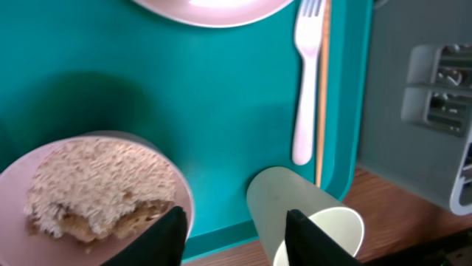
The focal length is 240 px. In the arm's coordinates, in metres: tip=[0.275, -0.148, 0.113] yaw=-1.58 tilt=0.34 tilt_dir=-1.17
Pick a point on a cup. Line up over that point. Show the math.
Cup: pixel (324, 222)
Spot straight below the gripper: (192, 131)
Error right in the picture ≈ 0.094 m
Error up in the picture ≈ -0.066 m
Picture right, in the arm's axes = (cos(yaw), sin(yaw)) = (cos(-1.58), sin(-1.58)) = (-0.009, -1.000)
Picture up, in the arm's axes = (-sin(yaw), cos(yaw)) = (1.000, -0.009)
Move = error right · picture right + error up · picture up = 0.094 · (-0.009, -1.000) + (-0.066) · (1.000, -0.009) = (-0.067, -0.093) m
Goal = tip + move = (0.275, -0.148) + (-0.067, -0.093) = (0.208, -0.241) m
Length of the move = √((-0.067)² + (-0.093)²) = 0.115 m
Lined up before moving (within 0.02 m)? 0.115 ≥ 0.02, so no
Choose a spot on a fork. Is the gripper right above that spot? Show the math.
Fork: pixel (304, 89)
Spot straight below the gripper: (192, 131)
Error right in the picture ≈ 0.099 m
Error up in the picture ≈ 0.033 m
Picture right, in the arm's axes = (cos(yaw), sin(yaw)) = (cos(-1.58), sin(-1.58)) = (-0.009, -1.000)
Picture up, in the arm's axes = (-sin(yaw), cos(yaw)) = (1.000, -0.009)
Move = error right · picture right + error up · picture up = 0.099 · (-0.009, -1.000) + 0.033 · (1.000, -0.009) = (0.032, -0.099) m
Goal = tip + move = (0.275, -0.148) + (0.032, -0.099) = (0.307, -0.247) m
Length of the move = √(0.032² + (-0.099)²) = 0.104 m
Lined up (within 0.02 m)? 0.104 ≥ 0.02, so no
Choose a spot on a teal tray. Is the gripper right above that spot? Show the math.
Teal tray: pixel (148, 74)
Spot straight below the gripper: (192, 131)
Error right in the picture ≈ -0.029 m
Error up in the picture ≈ 0.047 m
Picture right, in the arm's axes = (cos(yaw), sin(yaw)) = (cos(-1.58), sin(-1.58)) = (-0.009, -1.000)
Picture up, in the arm's axes = (-sin(yaw), cos(yaw)) = (1.000, -0.009)
Move = error right · picture right + error up · picture up = -0.029 · (-0.009, -1.000) + 0.047 · (1.000, -0.009) = (0.047, 0.029) m
Goal = tip + move = (0.275, -0.148) + (0.047, 0.029) = (0.322, -0.119) m
Length of the move = √(0.047² + 0.029²) = 0.055 m
Lined up (within 0.02 m)? 0.055 ≥ 0.02, so no
